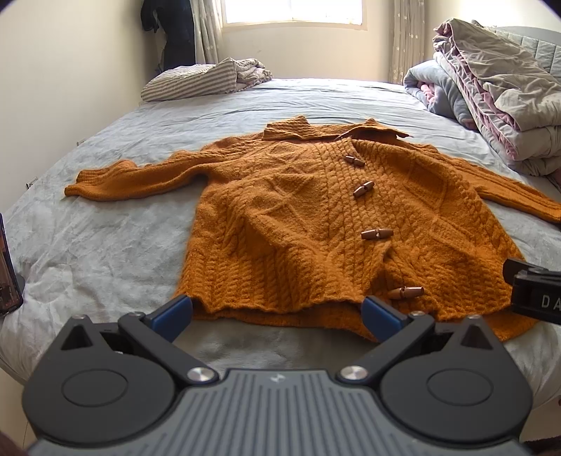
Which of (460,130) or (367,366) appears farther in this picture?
(460,130)

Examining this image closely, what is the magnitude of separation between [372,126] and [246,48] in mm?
2218

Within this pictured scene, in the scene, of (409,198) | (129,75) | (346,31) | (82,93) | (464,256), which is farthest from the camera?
(346,31)

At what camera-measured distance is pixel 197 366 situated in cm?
6.4

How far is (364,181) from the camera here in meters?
0.38

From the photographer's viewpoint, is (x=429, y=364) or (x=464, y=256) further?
(x=464, y=256)

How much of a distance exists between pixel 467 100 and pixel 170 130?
1.07 m

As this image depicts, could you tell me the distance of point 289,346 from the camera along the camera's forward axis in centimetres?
22.4

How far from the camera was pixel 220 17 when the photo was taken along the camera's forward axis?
1.83 meters

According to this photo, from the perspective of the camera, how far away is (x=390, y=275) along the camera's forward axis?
240 mm

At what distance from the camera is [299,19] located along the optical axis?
74.30 inches

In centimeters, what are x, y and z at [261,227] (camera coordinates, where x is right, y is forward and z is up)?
(-1.8, 30.0, 1.0)

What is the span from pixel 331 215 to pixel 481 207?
0.24m

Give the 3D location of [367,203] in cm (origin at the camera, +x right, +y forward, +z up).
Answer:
(12.6, 34.9, 4.5)

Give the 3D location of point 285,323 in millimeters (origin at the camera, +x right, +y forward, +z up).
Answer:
(8, 238, -83)

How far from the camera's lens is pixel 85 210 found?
1.355 ft

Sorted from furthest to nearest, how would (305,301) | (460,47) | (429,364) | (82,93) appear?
(82,93) → (460,47) → (305,301) → (429,364)

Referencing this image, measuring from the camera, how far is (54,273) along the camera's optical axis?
29.5cm

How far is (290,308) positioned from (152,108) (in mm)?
1199

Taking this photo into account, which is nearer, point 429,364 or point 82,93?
point 429,364

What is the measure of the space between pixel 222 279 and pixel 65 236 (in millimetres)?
336

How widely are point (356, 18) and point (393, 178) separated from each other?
2.47 m

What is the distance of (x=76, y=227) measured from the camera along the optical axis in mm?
375
